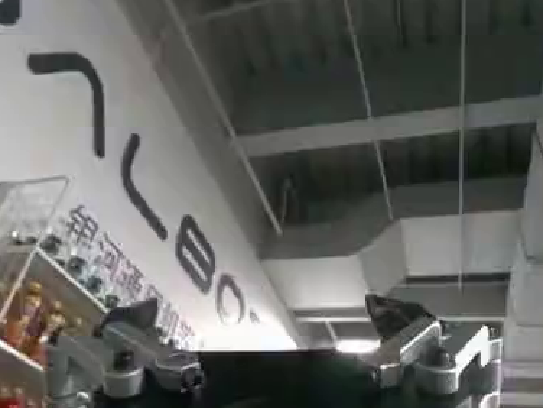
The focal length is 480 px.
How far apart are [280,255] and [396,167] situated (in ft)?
2.161

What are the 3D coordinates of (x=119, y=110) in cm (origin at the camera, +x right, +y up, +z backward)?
(-38.5, 23.5, -118.2)

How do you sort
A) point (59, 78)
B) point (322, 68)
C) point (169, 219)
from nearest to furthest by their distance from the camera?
point (59, 78), point (169, 219), point (322, 68)

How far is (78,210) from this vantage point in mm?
997

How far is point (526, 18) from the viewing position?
1601mm

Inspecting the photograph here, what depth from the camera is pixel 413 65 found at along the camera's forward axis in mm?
1780

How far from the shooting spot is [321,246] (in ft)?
7.041

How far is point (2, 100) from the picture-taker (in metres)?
0.827

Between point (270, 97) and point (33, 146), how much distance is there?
119.0cm

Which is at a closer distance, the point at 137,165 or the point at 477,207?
the point at 137,165

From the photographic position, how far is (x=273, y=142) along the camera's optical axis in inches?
75.47

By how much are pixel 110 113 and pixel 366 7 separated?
1020mm

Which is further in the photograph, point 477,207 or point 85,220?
point 477,207

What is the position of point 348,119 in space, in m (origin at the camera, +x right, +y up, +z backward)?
(0.281, 0.311, -1.773)

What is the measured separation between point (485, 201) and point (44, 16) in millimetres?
1776

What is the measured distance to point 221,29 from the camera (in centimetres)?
182.2

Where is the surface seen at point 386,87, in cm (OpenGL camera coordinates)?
(42.0, 42.8, -177.9)

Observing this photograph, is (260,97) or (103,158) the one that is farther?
(260,97)

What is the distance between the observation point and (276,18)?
5.908 ft

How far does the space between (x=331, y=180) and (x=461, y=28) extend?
907 millimetres

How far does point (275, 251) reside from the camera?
221.0cm

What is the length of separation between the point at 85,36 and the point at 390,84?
43.96 inches

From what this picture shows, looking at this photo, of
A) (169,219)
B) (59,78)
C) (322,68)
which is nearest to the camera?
(59,78)
